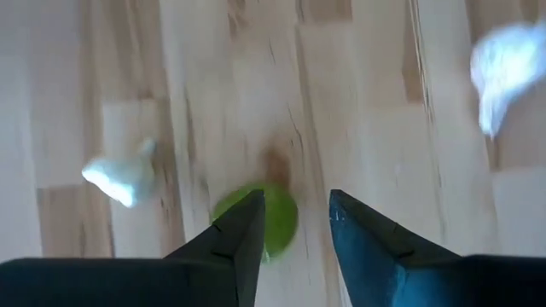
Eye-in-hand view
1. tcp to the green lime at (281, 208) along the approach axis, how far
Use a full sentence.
Along where the gripper points, the separation between its tips and the green lime at (281, 208) is 59 millimetres.
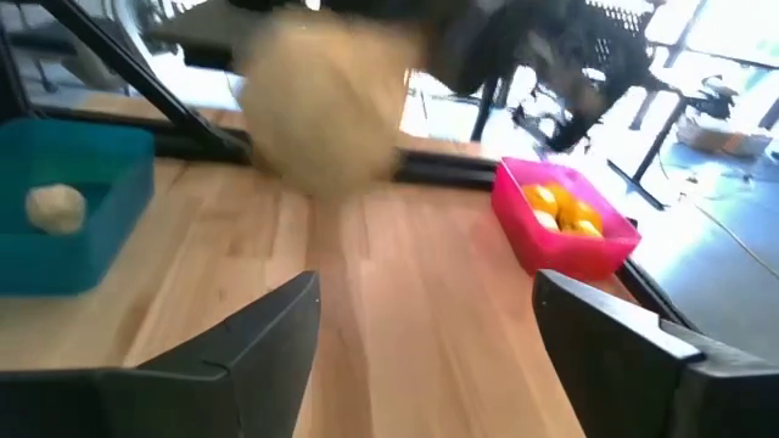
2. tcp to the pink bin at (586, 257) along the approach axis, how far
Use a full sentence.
Along where the gripper points, the separation between its tips and the pink bin at (586, 257) is 298 millimetres.
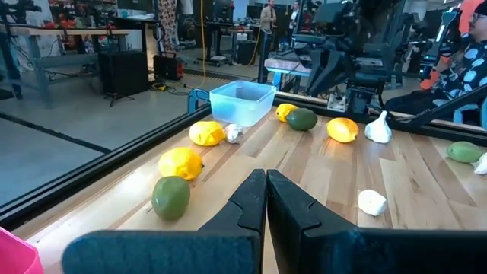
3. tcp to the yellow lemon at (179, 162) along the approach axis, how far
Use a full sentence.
Along where the gripper points, the separation between its tips and the yellow lemon at (179, 162) is 224 millimetres.
